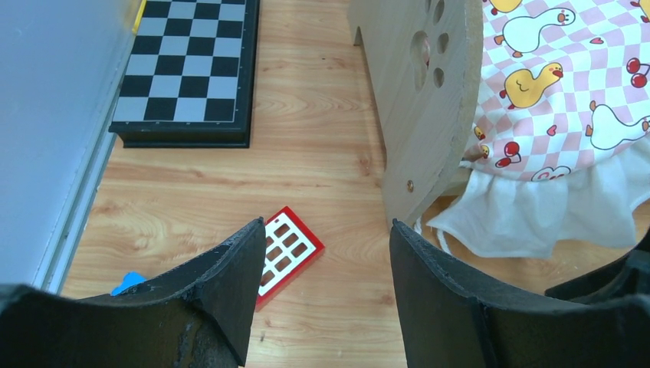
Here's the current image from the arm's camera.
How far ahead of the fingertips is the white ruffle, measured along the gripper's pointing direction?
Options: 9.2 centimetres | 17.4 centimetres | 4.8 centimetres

9.2 centimetres

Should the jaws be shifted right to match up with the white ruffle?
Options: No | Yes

Yes

